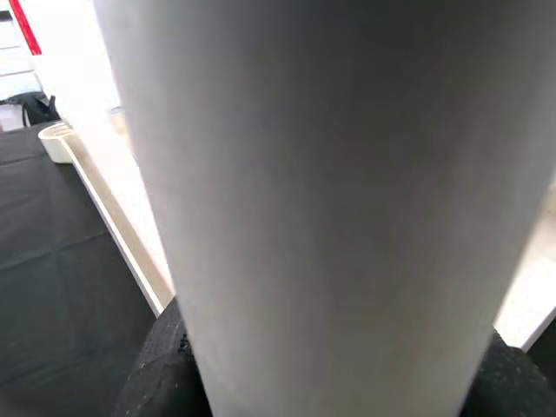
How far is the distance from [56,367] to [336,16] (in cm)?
30.8

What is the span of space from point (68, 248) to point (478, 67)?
1.316 ft

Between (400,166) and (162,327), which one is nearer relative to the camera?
(400,166)

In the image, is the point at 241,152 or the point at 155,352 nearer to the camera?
the point at 241,152

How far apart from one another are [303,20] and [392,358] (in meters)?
0.050

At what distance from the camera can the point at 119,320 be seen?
28.1cm

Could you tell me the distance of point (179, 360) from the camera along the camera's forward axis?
2.58 inches

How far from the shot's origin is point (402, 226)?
0.147ft

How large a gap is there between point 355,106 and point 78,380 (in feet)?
0.939

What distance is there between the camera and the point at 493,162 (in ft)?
0.142

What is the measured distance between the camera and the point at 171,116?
0.047 meters

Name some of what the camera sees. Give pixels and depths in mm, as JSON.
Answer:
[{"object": "leg", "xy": [330, 192], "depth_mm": 43}]

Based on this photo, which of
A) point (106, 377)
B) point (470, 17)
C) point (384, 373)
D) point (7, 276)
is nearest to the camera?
point (470, 17)

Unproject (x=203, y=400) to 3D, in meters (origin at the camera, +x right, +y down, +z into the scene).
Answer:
(-0.014, 0.038, 0.066)

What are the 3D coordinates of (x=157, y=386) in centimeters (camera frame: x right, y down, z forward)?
(-2.1, 3.3, 6.2)

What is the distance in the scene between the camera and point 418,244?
0.150 ft

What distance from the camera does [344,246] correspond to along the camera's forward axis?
0.151 feet

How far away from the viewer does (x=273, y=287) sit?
0.051 m
